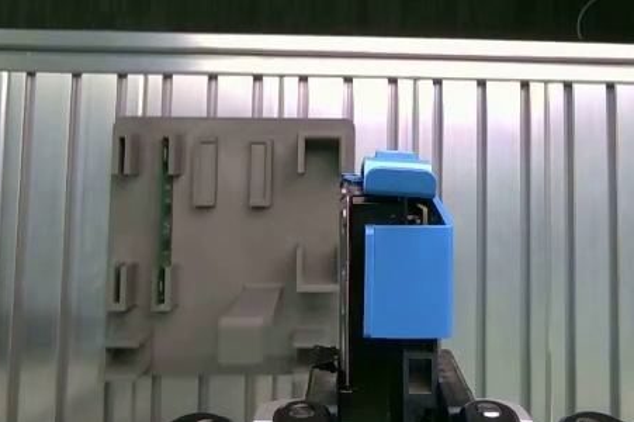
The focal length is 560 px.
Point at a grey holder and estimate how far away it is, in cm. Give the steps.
Position in the image: (228, 238)
Edge pixels: (228, 374), (230, 118)
Apparent size = √((230 − 228)² + (374 − 118)²) = 256 px
Physical size ≈ 21.5 cm
Distance from the camera = focal length × physical size / apparent size = 560 × 21.5 / 256 = 47.0 cm
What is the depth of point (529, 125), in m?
0.498
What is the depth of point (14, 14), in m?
1.273
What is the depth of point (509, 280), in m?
0.487
